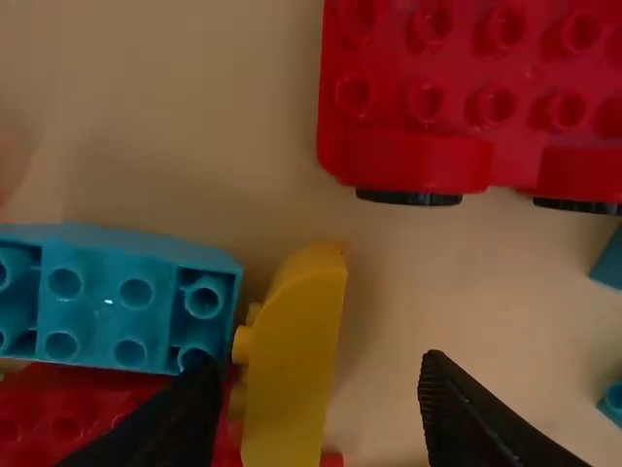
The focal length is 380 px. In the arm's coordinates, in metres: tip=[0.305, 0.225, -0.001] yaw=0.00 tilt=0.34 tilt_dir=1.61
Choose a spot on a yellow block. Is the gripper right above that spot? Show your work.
Yellow block: at (293, 374)
Where the gripper would land: (321, 375)
Gap right in the image ≈ -0.006 m
Gap up in the image ≈ 0.004 m
Image right, in the arm's axes = (cos(yaw), sin(yaw)) = (cos(0.00), sin(0.00)) = (1.000, 0.000)
Image up, in the arm's axes = (-sin(yaw), cos(yaw)) = (0.000, 1.000)
Move = gap right × image right + gap up × image up = -0.006 × (1.000, 0.000) + 0.004 × (0.000, 1.000) = (-0.006, 0.004) m
Target = tip + move = (0.305, 0.225) + (-0.006, 0.004) = (0.299, 0.229) m
Length of the move = √((-0.006)² + 0.004²) = 0.007 m
Lined up (within 0.02 m)? 0.007 < 0.02, so yes
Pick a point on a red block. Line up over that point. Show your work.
Red block: at (58, 419)
Where the gripper would land: (321, 375)
Gap right in the image ≈ -0.065 m
Gap up in the image ≈ -0.010 m
Image right, in the arm's axes = (cos(yaw), sin(yaw)) = (cos(0.00), sin(0.00)) = (1.000, 0.000)
Image up, in the arm's axes = (-sin(yaw), cos(yaw)) = (0.000, 1.000)
Move = gap right × image right + gap up × image up = -0.065 × (1.000, 0.000) + (-0.010) × (0.000, 1.000) = (-0.065, -0.010) m
Target = tip + move = (0.305, 0.225) + (-0.065, -0.010) = (0.240, 0.215) m
Length of the move = √((-0.065)² + (-0.010)²) = 0.066 m
Lined up to begin with (within 0.02 m)? 0.066 ≥ 0.02, so no
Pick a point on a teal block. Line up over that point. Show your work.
Teal block: at (118, 306)
Where the gripper would land: (321, 375)
Gap right in the image ≈ -0.048 m
Gap up in the image ≈ 0.019 m
Image right, in the arm's axes = (cos(yaw), sin(yaw)) = (cos(0.00), sin(0.00)) = (1.000, 0.000)
Image up, in the arm's axes = (-sin(yaw), cos(yaw)) = (0.000, 1.000)
Move = gap right × image right + gap up × image up = -0.048 × (1.000, 0.000) + 0.019 × (0.000, 1.000) = (-0.048, 0.019) m
Target = tip + move = (0.305, 0.225) + (-0.048, 0.019) = (0.257, 0.244) m
Length of the move = √((-0.048)² + 0.019²) = 0.052 m
Lined up to begin with (within 0.02 m)? 0.052 ≥ 0.02, so no
